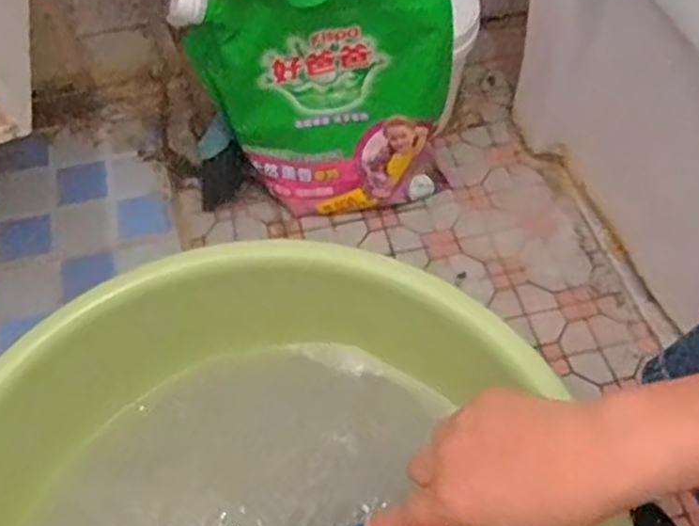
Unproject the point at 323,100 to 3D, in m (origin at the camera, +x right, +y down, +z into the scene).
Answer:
(-0.030, -0.187, 0.833)

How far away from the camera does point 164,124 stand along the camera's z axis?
1.039 metres

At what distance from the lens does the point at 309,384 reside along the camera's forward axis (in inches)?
21.79

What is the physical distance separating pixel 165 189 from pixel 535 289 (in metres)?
0.501

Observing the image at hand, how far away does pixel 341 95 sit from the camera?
0.828m

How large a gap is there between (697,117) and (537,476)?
47.2cm

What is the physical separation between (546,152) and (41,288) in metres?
0.678

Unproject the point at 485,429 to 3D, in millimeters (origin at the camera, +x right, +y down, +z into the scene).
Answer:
(69, 84, 375)

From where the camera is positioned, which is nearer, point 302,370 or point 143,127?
point 302,370

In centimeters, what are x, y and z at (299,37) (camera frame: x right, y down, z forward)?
(-5.4, -24.0, 77.1)

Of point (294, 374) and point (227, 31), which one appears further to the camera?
point (227, 31)

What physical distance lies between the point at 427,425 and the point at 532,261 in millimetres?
420

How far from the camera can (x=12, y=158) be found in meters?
0.998

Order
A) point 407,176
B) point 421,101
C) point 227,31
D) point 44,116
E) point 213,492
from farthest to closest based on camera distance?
point 44,116 → point 407,176 → point 421,101 → point 227,31 → point 213,492

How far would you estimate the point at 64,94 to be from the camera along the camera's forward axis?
41.25 inches

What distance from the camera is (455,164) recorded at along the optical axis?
1.017 m

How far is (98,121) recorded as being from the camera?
41.12 inches

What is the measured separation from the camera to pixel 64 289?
0.901m

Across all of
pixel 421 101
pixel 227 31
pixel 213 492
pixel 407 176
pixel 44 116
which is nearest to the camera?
pixel 213 492

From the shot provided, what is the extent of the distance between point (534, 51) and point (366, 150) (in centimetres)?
26.1

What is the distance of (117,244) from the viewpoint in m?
0.940

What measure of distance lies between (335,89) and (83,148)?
417 mm

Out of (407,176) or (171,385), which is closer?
(171,385)
